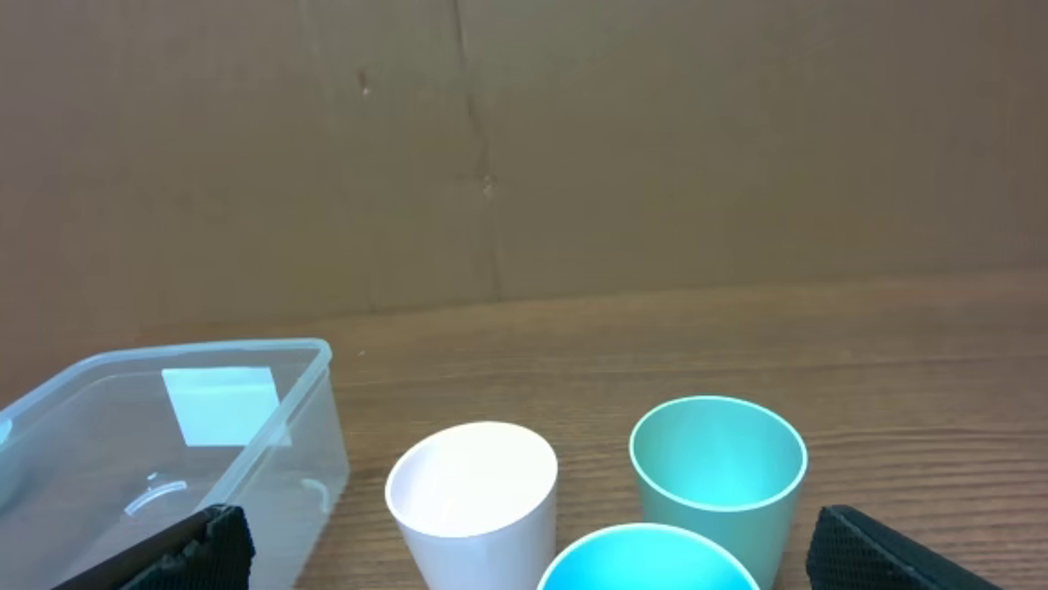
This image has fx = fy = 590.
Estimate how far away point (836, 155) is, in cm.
53.7
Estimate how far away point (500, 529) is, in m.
0.23
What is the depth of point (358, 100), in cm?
56.1
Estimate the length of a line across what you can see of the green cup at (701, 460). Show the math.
Physical size ≈ 7.7 cm
Opposite edges: (640, 422), (790, 517)
Size in the image = √((790 - 640)² + (517 - 422)²) = 178 px
